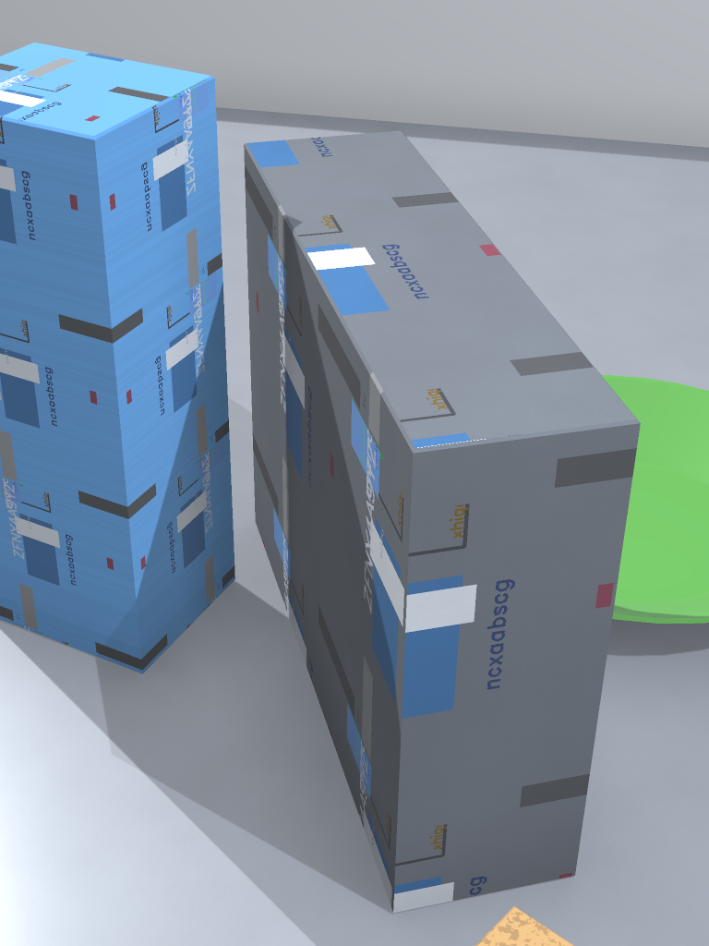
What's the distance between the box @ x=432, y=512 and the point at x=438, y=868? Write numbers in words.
Thirteen centimetres.
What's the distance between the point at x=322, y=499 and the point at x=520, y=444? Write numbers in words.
Twelve centimetres.
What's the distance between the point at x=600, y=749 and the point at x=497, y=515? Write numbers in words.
Seventeen centimetres.
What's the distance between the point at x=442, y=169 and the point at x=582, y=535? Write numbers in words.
Sixty-one centimetres.
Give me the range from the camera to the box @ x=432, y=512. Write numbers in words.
Thirty-five centimetres.
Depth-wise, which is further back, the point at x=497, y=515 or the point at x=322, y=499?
The point at x=322, y=499.
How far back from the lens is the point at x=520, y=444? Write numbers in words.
Thirty-five centimetres.
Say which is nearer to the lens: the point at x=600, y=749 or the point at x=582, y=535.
The point at x=582, y=535.
